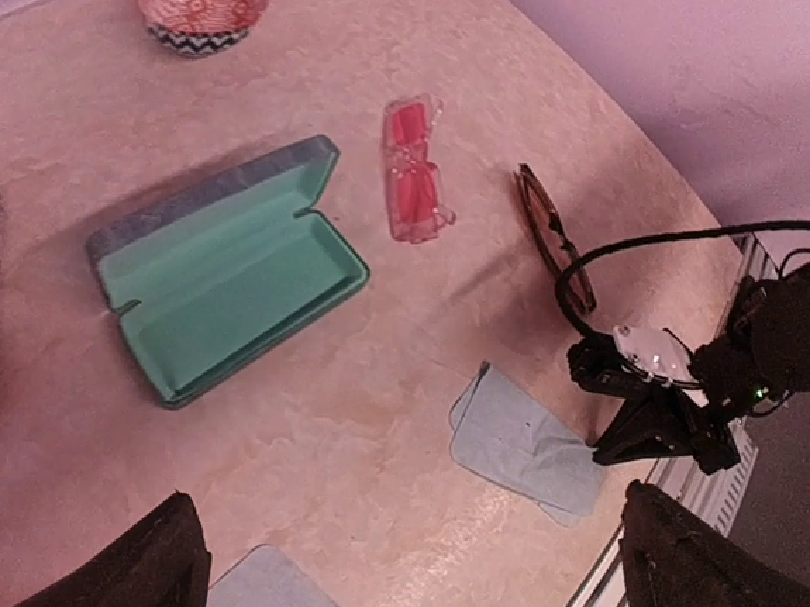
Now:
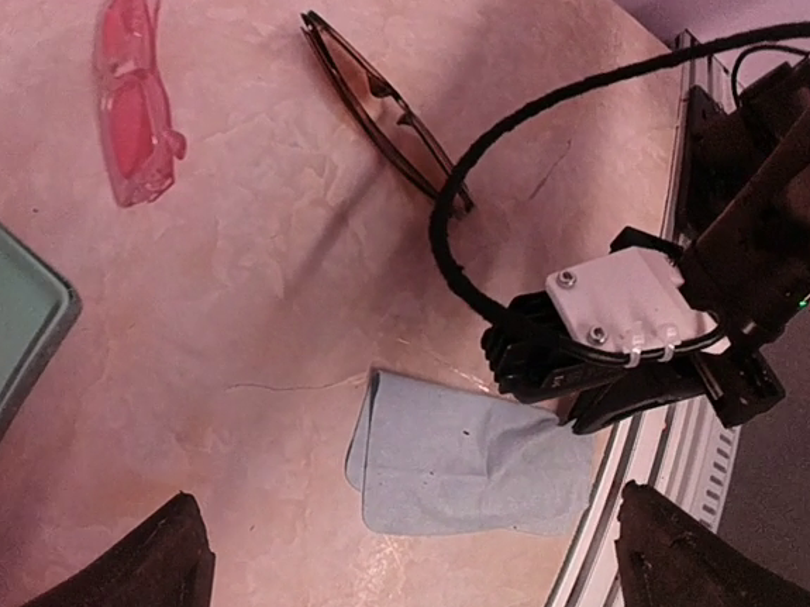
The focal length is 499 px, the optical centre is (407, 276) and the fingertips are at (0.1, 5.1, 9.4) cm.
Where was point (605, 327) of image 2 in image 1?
[638, 356]
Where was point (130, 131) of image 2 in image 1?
[411, 197]
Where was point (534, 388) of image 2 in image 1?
[592, 378]
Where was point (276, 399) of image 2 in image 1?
[461, 381]
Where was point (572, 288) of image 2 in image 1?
[626, 335]
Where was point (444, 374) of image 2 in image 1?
[527, 388]
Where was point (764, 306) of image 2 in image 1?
[737, 389]
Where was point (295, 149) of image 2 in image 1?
[497, 245]
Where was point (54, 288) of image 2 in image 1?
[355, 266]
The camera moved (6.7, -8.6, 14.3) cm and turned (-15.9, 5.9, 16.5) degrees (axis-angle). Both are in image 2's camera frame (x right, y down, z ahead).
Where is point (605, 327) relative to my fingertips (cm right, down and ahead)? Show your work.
Match in image 1: (638, 356)
Lens distortion: large, but it mostly cancels out here
Without the rotation = (638, 356) rotated by (15.9, -5.9, -16.5) degrees = (574, 158)
Shift in y = 158 - 327 = -169 px
Pixels from centre = 158 - 276 = -118 px
Depth = (focal length × move down - pixels from centre × move ahead) / shift = (499 × (-8.6) - (-118) × 14.3) / (-169) = (-4291.4 - (-1687.4)) / (-169) = -2604 / (-169) = 15.4 cm
Right of the camera ≈ 6.5 cm
Down from the camera ≈ 1.7 cm
From the fingertips = (right, down, depth) - fingertips = (6.5, 1.7, 15.4) - (0.1, 5.1, 9.4) = (6.4, -3.4, 6.0) cm
Is that point where the fingertips would close? no
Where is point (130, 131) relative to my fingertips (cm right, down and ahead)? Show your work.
Match in image 1: (411, 197)
Lens distortion: too large to triangulate
Depth by eye ≈ 20.7 cm
Right of the camera ≈ -13.3 cm
Down from the camera ≈ -7.0 cm
From the fingertips = (right, down, depth) - fingertips = (-13.3, -7.0, 20.7) - (0.1, 5.1, 9.4) = (-13.4, -12.1, 11.3) cm
Is that point where the fingertips would close? no
